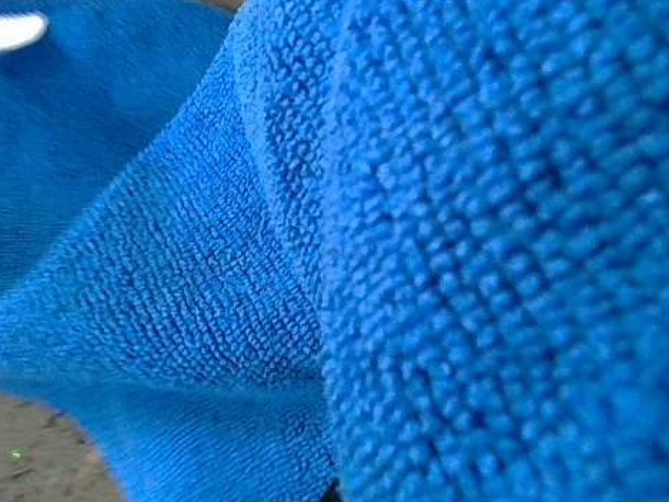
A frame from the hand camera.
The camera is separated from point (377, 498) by 0.063 meters.
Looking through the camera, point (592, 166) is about 0.057 meters away.
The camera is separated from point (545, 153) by 0.059 meters.
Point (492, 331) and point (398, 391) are 0.013 meters apart.
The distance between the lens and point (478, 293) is 0.062 meters.
